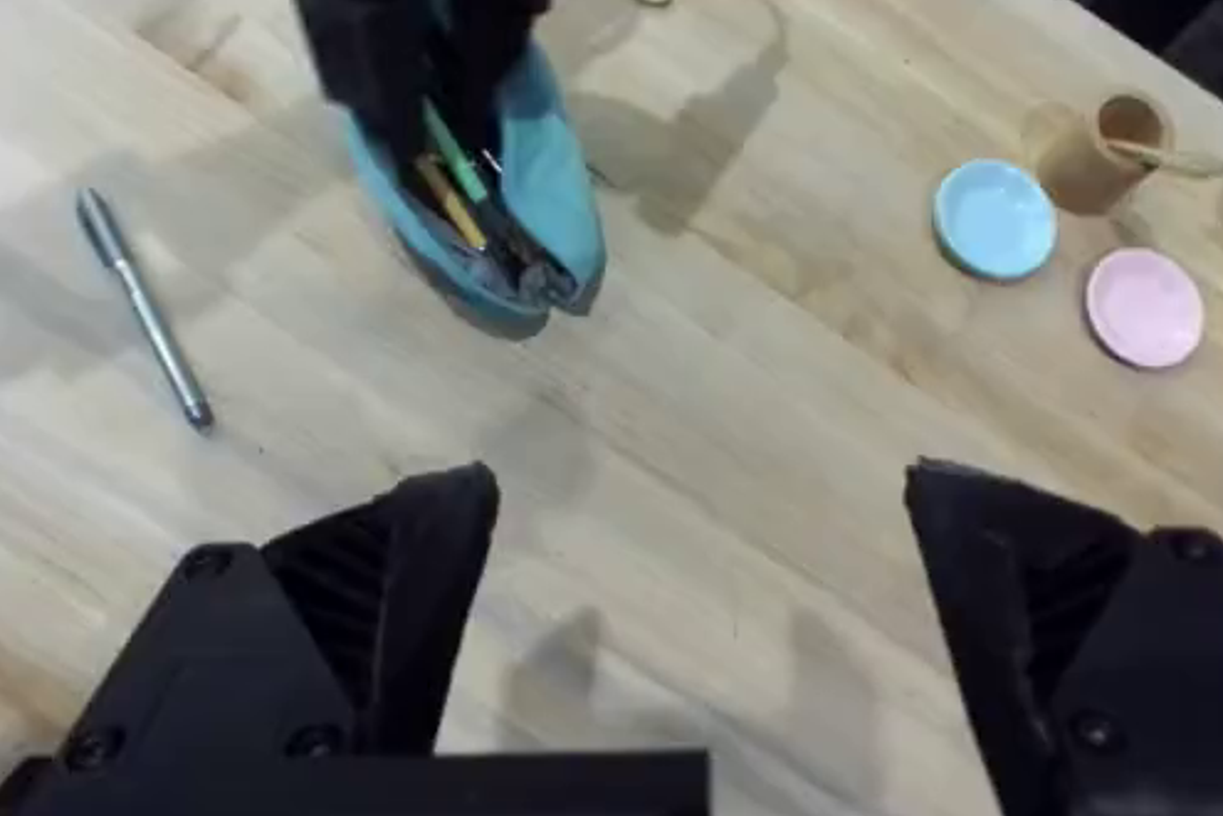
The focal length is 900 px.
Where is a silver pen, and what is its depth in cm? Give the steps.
Location: (95, 213)
Opposite edges: (82, 191), (204, 432)
Apparent span = sqrt((204 - 82)**2 + (432 - 191)**2) = 270 px
True span ~ 14.8 cm
Distance from the camera = focal length * true span / apparent span = 900 * 14.8 / 270 = 49.3 cm
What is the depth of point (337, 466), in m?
0.476
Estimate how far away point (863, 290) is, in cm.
55.0
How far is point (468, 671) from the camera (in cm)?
46.2
